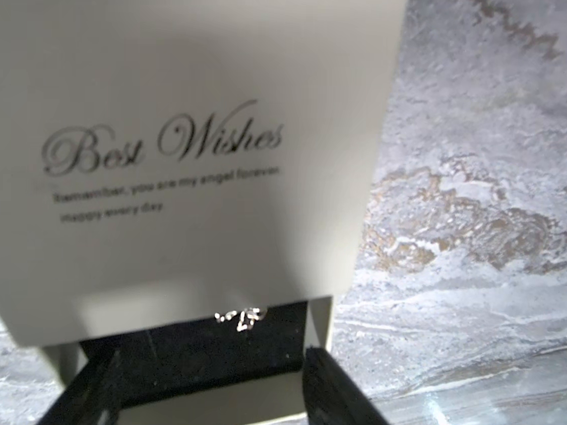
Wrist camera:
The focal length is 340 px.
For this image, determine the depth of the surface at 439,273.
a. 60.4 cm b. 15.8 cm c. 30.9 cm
b. 15.8 cm

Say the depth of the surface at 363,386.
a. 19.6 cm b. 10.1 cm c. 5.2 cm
a. 19.6 cm

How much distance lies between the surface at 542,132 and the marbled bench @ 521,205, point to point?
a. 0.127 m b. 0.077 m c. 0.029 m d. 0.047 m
c. 0.029 m

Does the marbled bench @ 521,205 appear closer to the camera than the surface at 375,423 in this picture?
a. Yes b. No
b. No

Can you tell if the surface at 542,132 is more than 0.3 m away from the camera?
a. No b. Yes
a. No

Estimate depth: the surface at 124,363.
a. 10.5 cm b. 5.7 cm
a. 10.5 cm

